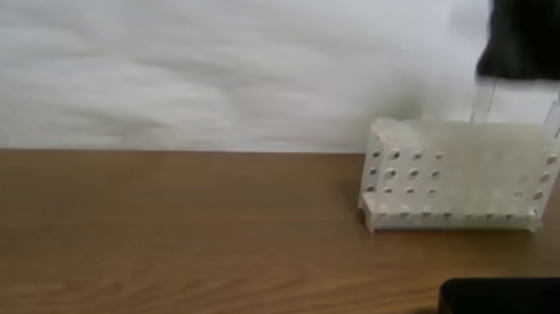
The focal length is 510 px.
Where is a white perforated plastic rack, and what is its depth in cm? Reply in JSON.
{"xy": [454, 173], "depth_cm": 47.5}
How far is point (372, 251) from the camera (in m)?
0.460
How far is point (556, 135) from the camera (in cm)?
64.9
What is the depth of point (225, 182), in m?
0.560
